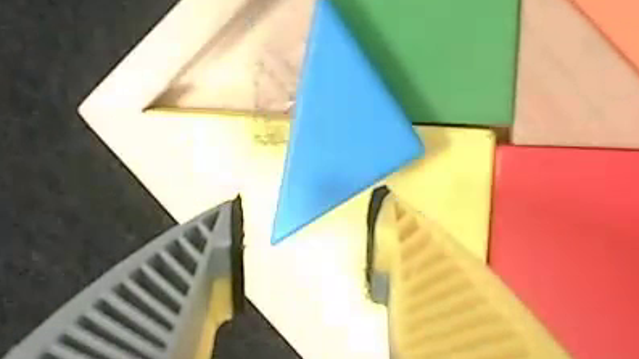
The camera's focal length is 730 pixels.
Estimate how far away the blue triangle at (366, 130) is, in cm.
13.6
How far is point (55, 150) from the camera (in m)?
0.162
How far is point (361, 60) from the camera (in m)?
0.134
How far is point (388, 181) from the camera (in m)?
0.142
